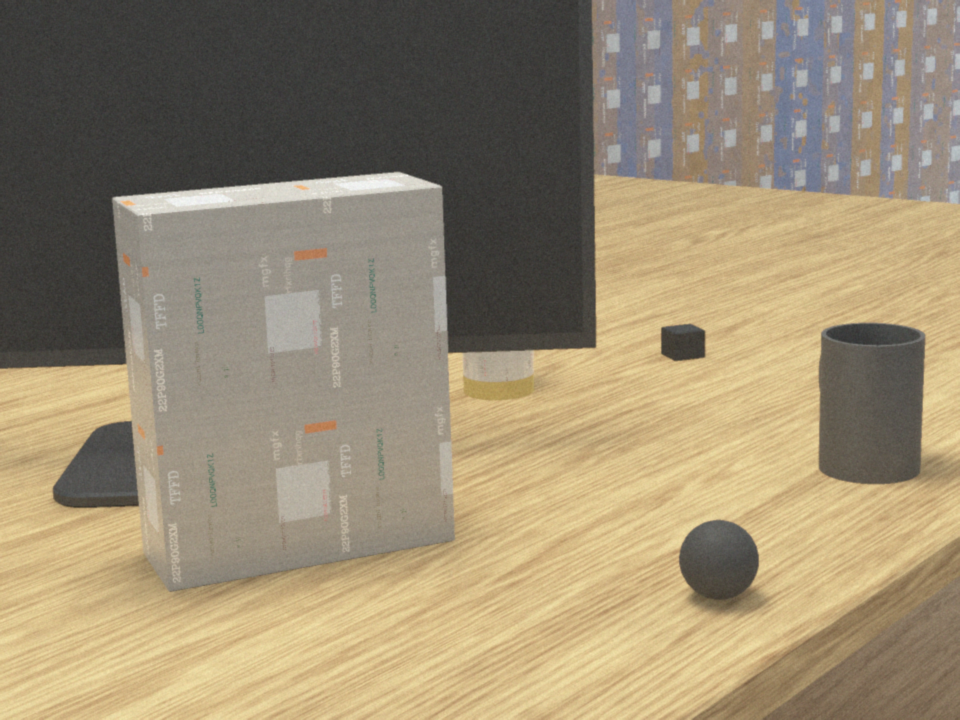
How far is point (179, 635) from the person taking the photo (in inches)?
33.95

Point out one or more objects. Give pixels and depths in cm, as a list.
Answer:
- ball (719, 559): 86.4 cm
- block (683, 342): 137.8 cm

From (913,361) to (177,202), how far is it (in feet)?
1.555

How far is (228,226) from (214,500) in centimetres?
15.4

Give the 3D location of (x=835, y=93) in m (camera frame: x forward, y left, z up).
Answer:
(5.679, -1.229, 0.921)

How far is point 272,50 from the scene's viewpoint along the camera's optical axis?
107.1 centimetres

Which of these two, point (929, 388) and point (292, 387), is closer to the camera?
point (292, 387)

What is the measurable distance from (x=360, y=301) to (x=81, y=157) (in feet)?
0.891

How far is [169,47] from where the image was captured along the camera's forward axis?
107.0cm

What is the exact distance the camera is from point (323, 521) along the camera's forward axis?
94.8cm

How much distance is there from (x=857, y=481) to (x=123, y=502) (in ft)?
1.558

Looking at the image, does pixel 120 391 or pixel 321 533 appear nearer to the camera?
pixel 321 533

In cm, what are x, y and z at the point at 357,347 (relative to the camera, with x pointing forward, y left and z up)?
(93.3, 7.0, 0.7)

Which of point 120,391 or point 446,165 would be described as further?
point 120,391

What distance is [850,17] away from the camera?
565.5cm

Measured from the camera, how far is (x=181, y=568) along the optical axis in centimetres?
92.0

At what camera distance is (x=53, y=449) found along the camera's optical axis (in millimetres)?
1192

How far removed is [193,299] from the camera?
2.916ft
